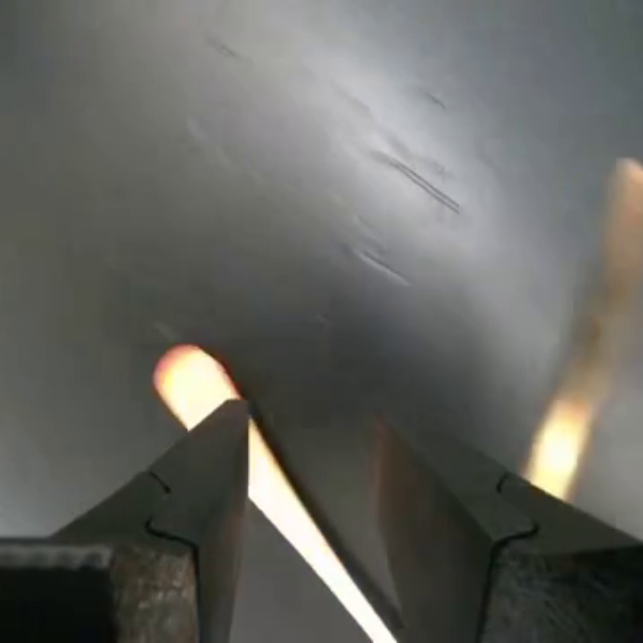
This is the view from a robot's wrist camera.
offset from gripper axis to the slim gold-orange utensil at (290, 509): right by 0.1 cm / down by 5.7 cm
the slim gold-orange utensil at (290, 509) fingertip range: 7.3 cm
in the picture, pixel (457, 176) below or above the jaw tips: above
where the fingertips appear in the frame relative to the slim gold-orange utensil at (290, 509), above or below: above
